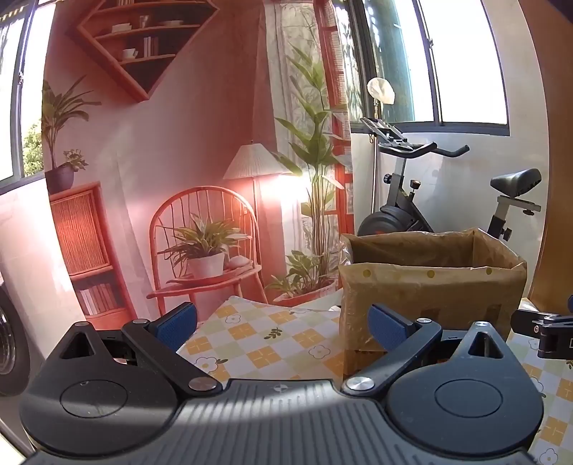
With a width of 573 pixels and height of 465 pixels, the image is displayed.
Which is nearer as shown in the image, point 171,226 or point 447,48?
point 171,226

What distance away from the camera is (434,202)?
138.6cm

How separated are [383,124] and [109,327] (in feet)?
5.263

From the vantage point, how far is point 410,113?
4.957 feet

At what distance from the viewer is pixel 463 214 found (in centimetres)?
121.7

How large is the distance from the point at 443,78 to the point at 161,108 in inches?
61.37

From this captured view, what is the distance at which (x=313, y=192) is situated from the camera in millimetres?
1116

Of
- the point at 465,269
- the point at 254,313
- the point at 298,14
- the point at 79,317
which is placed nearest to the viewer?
the point at 465,269

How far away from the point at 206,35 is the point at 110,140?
503mm

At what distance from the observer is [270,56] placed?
0.862m

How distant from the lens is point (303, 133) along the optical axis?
1020mm

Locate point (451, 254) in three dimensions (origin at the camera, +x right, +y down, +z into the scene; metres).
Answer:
(0.346, 0.023, 0.469)

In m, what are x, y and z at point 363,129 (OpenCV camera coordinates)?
(0.476, -0.658, 1.408)

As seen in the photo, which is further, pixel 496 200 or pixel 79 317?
pixel 496 200

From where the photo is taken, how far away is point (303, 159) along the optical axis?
3.447 ft

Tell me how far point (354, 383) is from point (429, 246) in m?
0.506

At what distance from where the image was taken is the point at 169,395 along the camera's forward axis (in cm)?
5.3

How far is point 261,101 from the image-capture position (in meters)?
0.901

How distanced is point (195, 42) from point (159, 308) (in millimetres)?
983

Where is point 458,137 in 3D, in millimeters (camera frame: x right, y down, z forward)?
(928, -555, 1107)

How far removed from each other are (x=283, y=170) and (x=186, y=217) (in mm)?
408

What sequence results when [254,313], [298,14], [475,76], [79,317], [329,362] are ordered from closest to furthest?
[329,362], [254,313], [79,317], [298,14], [475,76]

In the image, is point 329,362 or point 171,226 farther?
point 171,226
